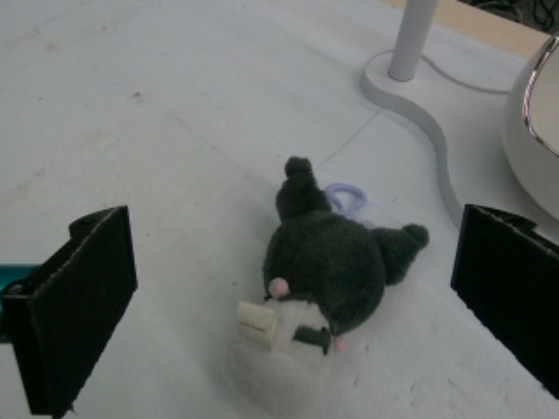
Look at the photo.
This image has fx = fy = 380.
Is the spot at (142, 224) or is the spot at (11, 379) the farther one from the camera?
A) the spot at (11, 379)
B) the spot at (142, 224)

B) the spot at (142, 224)

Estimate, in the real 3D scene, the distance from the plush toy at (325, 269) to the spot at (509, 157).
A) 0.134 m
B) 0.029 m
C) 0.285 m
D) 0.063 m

A) 0.134 m

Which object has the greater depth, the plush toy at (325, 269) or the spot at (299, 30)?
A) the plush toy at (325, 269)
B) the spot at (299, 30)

B) the spot at (299, 30)

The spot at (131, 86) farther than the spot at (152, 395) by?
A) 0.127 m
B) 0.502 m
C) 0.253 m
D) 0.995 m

A) 0.127 m

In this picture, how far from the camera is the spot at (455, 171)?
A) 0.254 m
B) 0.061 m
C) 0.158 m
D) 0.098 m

A) 0.254 m

